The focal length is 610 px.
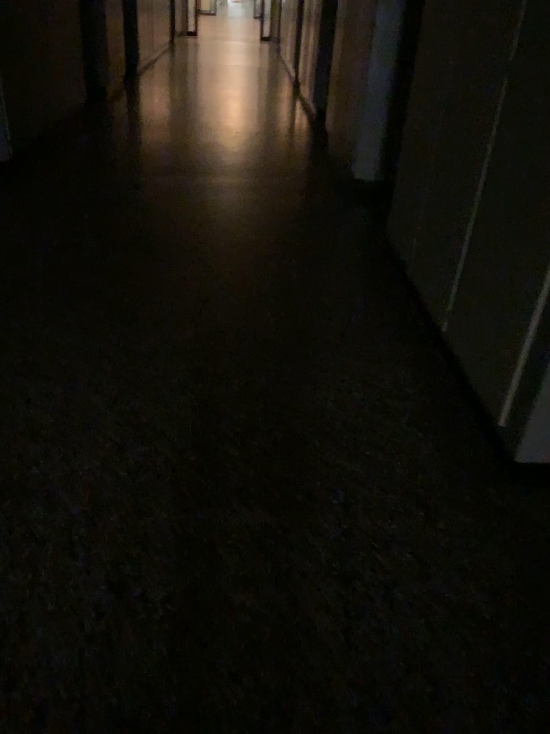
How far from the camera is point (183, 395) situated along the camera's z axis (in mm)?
2320

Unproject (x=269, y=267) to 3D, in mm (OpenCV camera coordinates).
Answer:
(-26, -525, 3459)

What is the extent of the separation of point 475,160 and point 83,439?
5.74ft

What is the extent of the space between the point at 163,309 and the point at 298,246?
117 centimetres

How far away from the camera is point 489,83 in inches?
86.0

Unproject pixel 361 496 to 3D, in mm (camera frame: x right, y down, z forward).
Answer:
(274, 431, 1914)

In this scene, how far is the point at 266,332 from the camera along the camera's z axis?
2.79 m

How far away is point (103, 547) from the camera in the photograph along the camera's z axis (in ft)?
5.48

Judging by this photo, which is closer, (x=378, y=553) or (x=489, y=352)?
(x=378, y=553)

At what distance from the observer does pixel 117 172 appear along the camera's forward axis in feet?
15.8

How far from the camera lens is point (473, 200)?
230 centimetres

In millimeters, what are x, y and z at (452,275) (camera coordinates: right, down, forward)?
(728, -341, 2479)

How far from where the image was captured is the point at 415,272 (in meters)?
2.99

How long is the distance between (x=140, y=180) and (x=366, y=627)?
397 cm

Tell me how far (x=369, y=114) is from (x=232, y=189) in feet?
3.95

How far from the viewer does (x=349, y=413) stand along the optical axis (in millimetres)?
2285

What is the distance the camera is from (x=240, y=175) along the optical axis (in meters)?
4.95

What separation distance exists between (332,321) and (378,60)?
8.59 ft

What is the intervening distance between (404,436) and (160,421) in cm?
88
